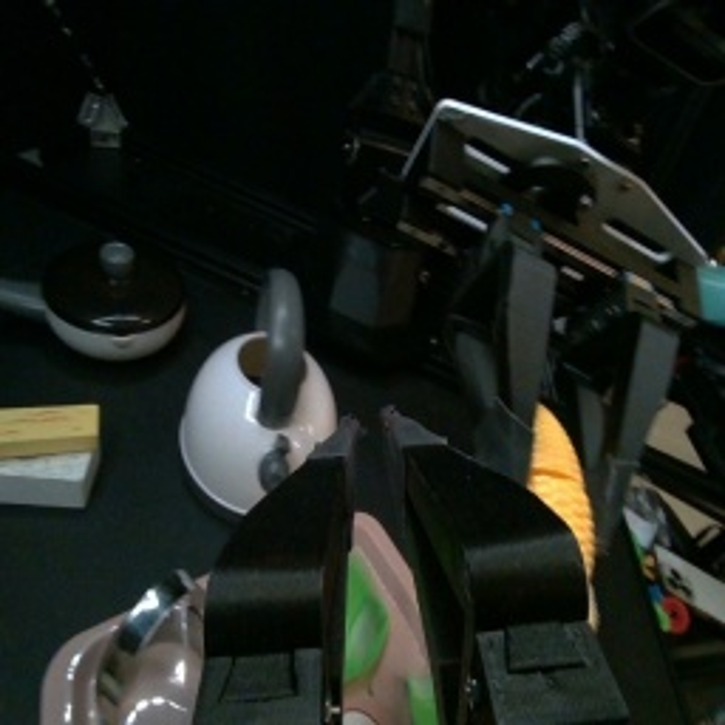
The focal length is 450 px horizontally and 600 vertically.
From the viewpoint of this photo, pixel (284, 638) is 6.9 cm away.
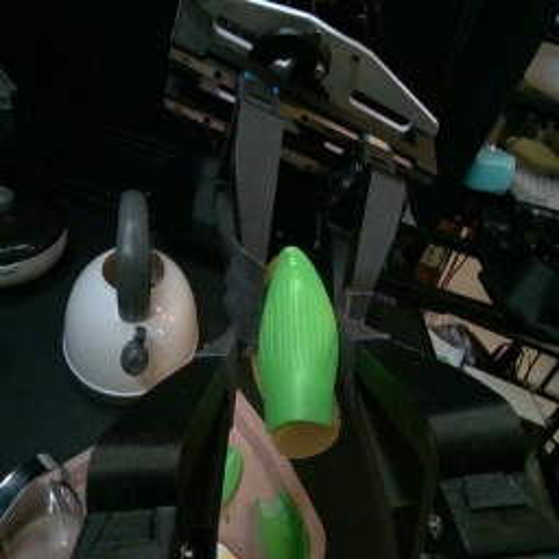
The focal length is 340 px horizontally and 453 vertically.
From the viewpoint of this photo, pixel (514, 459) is 7.2 cm away.
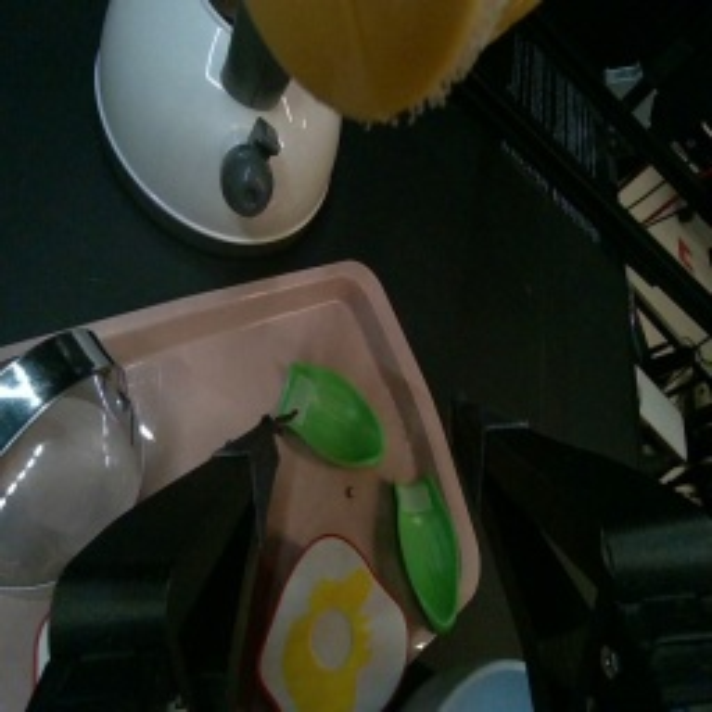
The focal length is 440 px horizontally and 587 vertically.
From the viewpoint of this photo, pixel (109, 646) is 6.9 cm away.
